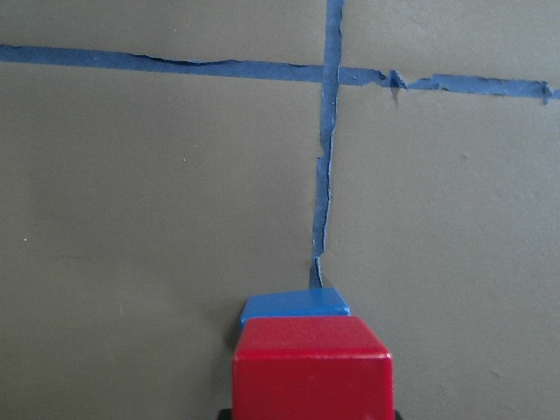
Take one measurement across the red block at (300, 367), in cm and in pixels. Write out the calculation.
Real size ~ 5.1 cm
Edge pixels: (233, 367), (391, 367)
Size in pixels = 391 - 233 = 158 px
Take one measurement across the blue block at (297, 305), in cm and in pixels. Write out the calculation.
Real size ~ 5.0 cm
Edge pixels: (241, 313), (343, 300)
Size in pixels = sqrt((343 - 241)**2 + (313 - 300)**2) = 103 px
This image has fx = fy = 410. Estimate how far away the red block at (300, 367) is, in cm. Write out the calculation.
Depth = focal length * real size / size in pixels = 410 * 5.1 / 158 = 13.2 cm
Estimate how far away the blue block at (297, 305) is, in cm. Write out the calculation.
Depth = focal length * real size / size in pixels = 410 * 5.0 / 103 = 19.9 cm
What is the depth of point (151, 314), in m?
0.23
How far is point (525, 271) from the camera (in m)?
0.23
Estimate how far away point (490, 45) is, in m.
0.23
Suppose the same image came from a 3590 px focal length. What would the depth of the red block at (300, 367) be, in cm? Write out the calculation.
Depth = focal length * real size / size in pixels = 3590 * 5.1 / 158 = 115.9 cm
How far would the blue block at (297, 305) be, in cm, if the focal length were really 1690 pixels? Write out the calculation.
Depth = focal length * real size / size in pixels = 1690 * 5.0 / 103 = 82.0 cm
